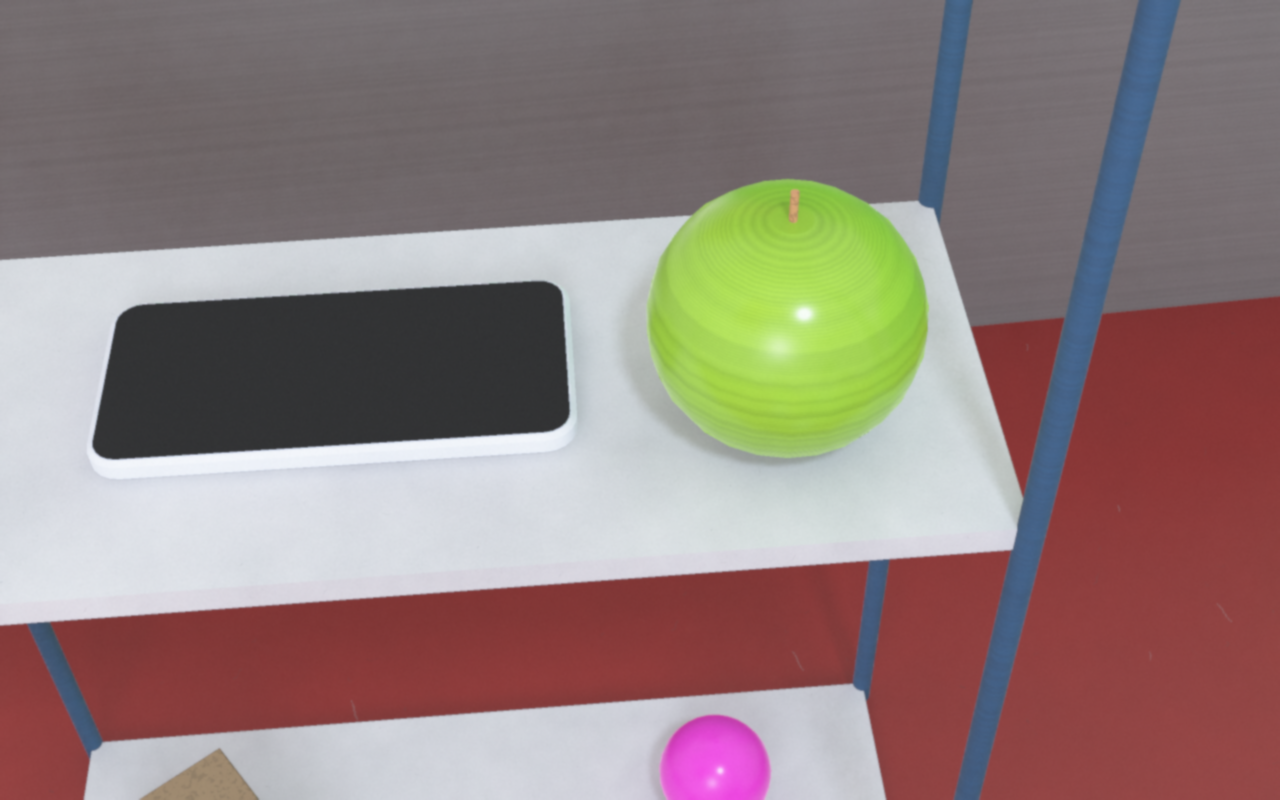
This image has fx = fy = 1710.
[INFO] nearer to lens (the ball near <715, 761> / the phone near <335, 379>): The phone.
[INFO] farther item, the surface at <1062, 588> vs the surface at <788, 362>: The surface at <1062, 588>.
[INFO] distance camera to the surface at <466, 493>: 51.9 centimeters.
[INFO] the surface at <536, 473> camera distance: 52.4 centimeters.
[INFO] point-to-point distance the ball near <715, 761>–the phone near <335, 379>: 29.3 centimeters.
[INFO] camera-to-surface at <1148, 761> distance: 81.0 centimeters.
